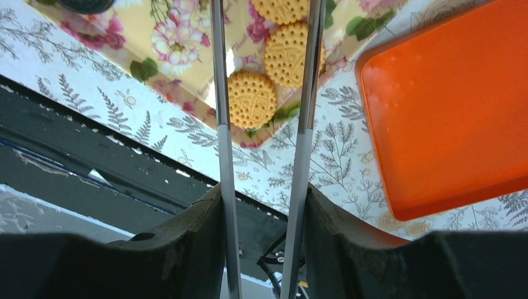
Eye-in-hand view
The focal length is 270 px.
### my fingertips and the flowered tray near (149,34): how far apart (inches)? Digits only.
5.9

### my fingertips and the golden cookie near (251,91): how far apart (inches)? Digits only.
3.8

### my fingertips and the orange cookie near (282,12): how far apart (inches)? Digits only.
4.8

